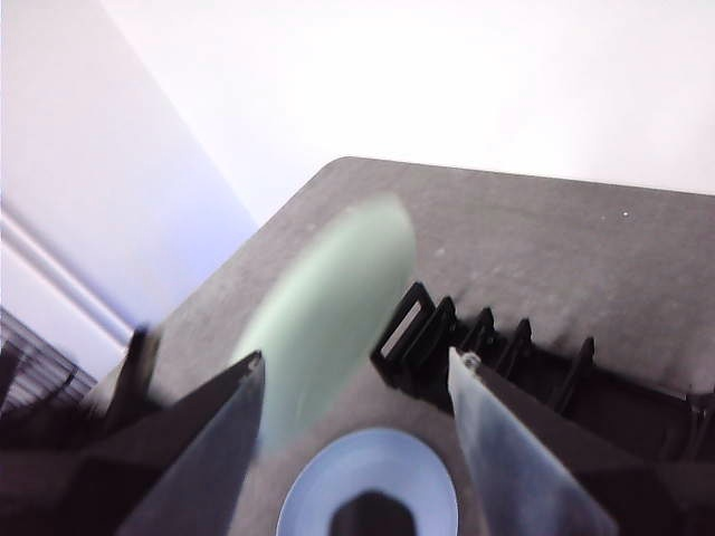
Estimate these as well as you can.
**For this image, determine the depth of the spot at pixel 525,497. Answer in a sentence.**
Looking through the camera, the spot at pixel 525,497 is about 90 millimetres away.

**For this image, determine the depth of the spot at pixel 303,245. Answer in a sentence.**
Looking through the camera, the spot at pixel 303,245 is about 935 millimetres away.

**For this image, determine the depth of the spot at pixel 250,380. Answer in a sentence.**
Looking through the camera, the spot at pixel 250,380 is about 110 millimetres away.

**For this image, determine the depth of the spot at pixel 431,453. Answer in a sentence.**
Looking through the camera, the spot at pixel 431,453 is about 545 millimetres away.

